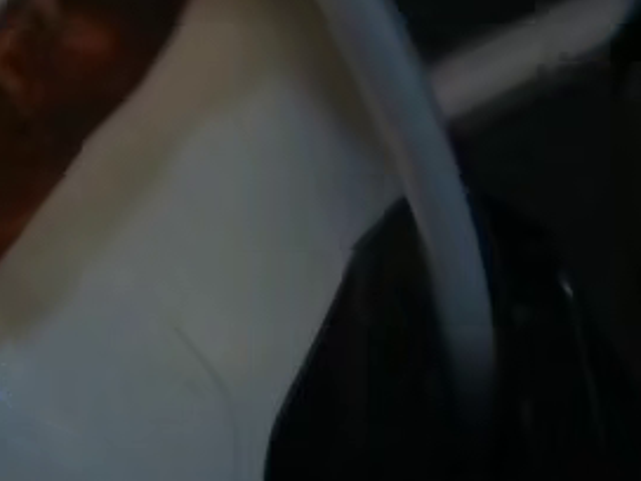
- Relative to the camera, is pixel (267, 128) farther off than pixel (507, 378)? Answer in JSON.
- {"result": true}
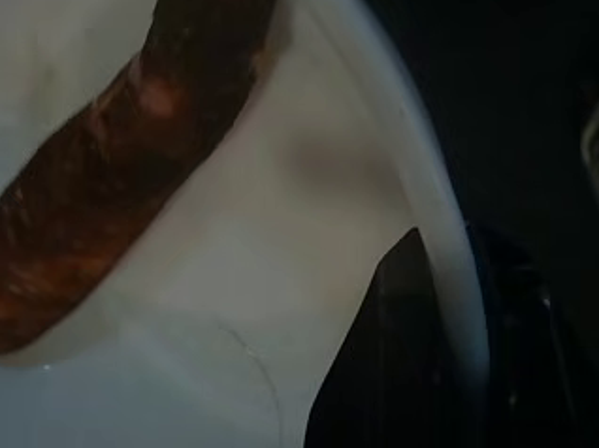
- Relative to the camera, is the browned sausage at (110, 170) farther off than the white plate at (78, 349)? Answer in JSON.
- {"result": false}
